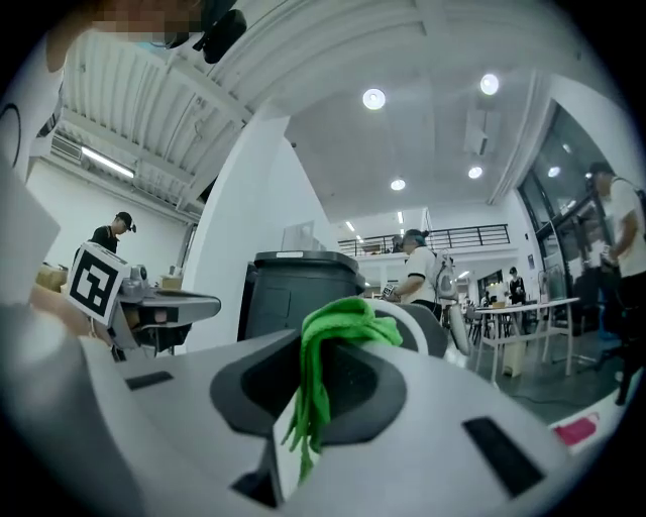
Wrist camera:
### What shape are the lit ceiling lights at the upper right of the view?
Round

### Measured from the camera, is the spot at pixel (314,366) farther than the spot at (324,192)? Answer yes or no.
No

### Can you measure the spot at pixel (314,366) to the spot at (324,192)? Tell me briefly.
Somewhere around 6.10 meters.

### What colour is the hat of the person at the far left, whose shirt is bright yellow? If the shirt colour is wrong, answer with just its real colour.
Black

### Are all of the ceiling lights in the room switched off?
No, several are lit.

